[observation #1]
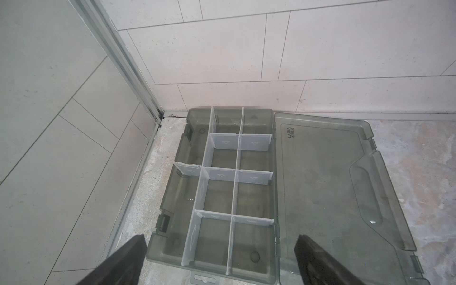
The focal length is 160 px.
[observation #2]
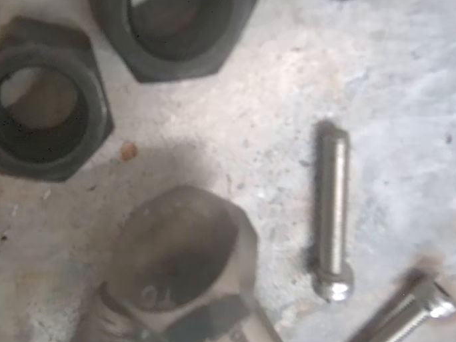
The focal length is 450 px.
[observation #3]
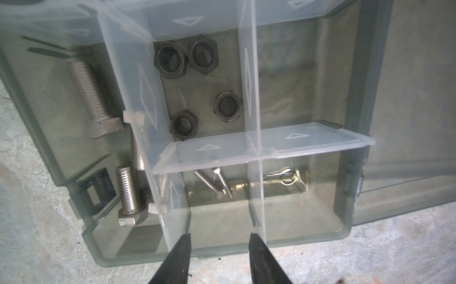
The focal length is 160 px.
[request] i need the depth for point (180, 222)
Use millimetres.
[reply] about 132 millimetres
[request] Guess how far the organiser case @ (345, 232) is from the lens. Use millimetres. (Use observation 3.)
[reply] about 121 millimetres
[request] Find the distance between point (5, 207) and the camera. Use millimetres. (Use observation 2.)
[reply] about 77 millimetres
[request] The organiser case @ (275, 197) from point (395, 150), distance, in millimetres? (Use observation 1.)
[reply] about 257 millimetres
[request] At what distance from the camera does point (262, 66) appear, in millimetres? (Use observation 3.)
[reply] about 123 millimetres
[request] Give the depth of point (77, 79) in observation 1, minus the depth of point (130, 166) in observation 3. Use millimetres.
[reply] 147 millimetres
